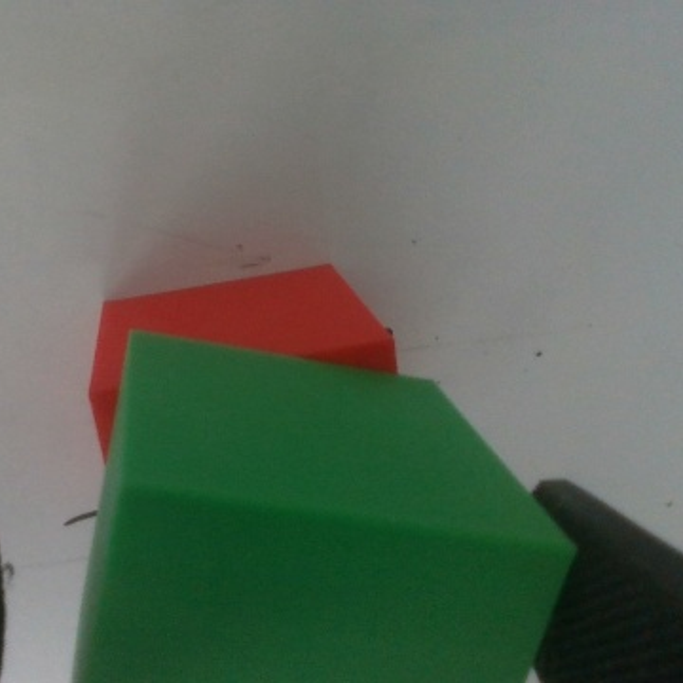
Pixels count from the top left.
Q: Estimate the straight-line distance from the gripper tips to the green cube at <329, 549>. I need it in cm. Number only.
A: 2.6
